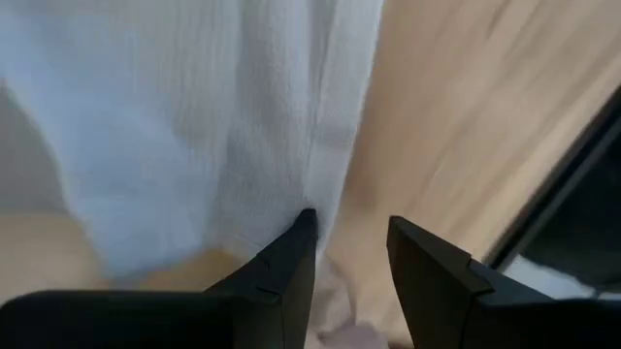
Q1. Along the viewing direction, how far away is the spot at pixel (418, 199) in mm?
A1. 113 mm

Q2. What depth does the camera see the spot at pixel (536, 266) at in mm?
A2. 147 mm

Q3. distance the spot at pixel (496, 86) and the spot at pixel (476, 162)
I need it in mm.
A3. 27 mm

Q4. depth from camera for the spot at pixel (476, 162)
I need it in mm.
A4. 112 mm

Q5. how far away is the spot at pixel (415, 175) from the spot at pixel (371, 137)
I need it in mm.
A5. 24 mm

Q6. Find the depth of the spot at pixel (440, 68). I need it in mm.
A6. 93 mm

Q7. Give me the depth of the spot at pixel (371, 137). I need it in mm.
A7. 98 mm

